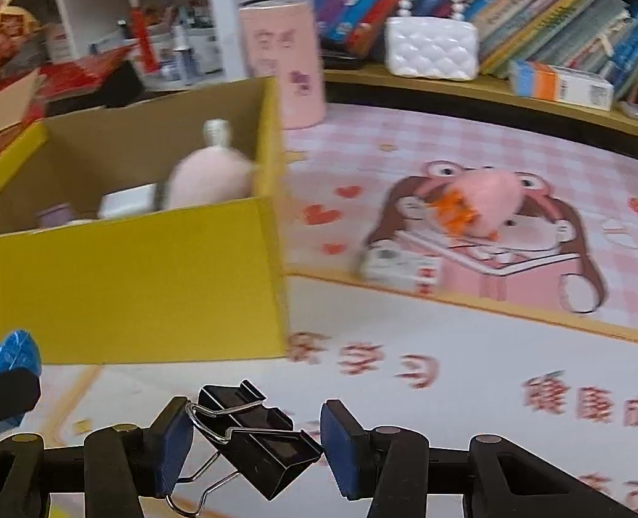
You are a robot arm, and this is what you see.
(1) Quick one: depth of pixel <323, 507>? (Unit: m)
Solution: 0.208 metres
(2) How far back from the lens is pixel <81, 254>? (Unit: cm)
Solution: 22.1 centimetres
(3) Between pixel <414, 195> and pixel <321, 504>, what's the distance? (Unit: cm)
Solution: 29.9 centimetres
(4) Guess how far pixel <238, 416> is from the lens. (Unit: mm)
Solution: 132 millimetres
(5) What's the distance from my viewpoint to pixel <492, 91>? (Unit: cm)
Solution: 56.1 centimetres
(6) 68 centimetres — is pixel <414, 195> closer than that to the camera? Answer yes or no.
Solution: yes
